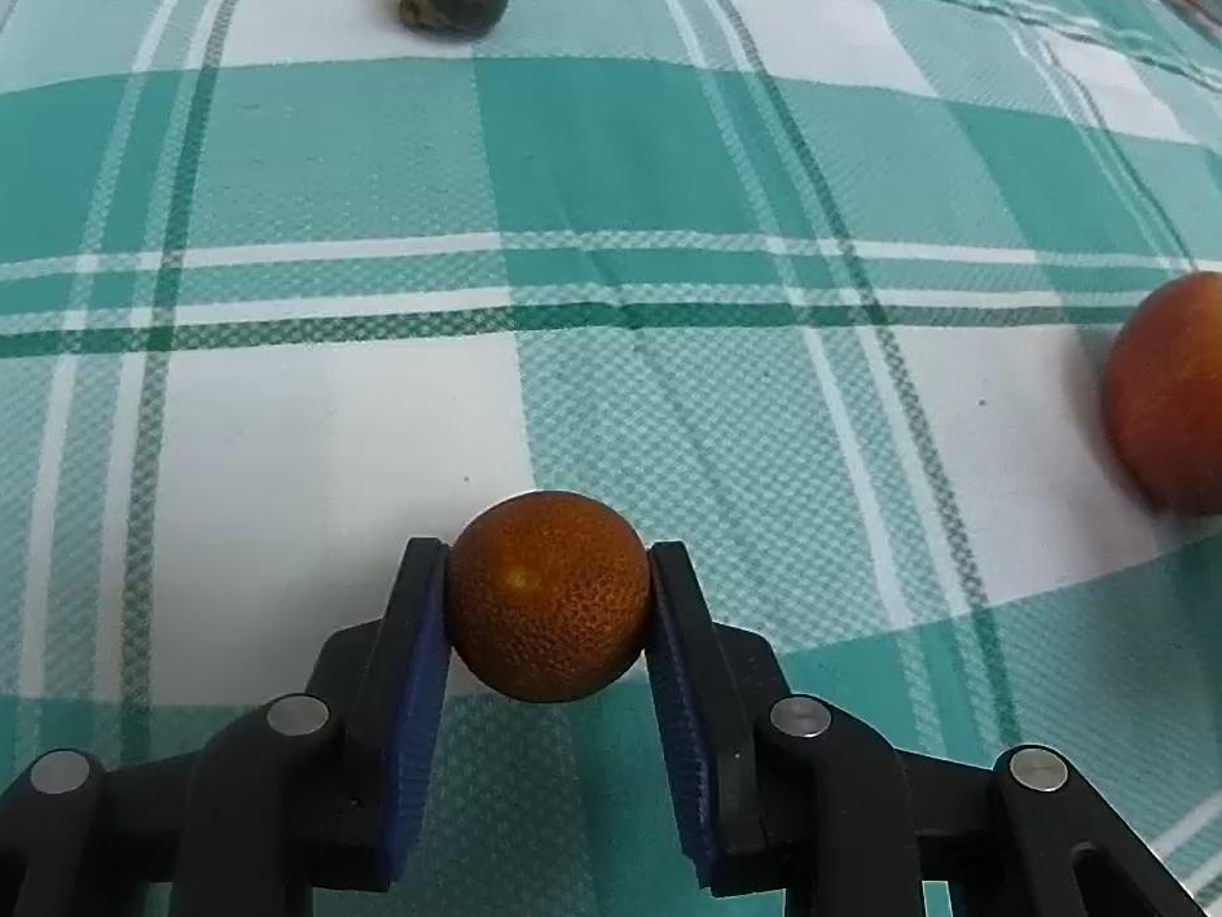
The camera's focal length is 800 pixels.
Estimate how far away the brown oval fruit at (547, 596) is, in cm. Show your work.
Actual span ~ 3.1 cm
Edges: (547, 491), (547, 701)
Span in the image = 701 - 491 = 210 px
Distance from the camera = focal length * actual span / span in the image = 800 * 3.1 / 210 = 11.8 cm
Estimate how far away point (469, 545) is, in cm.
11.6
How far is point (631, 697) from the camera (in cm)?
13.7
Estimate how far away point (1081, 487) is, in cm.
17.4
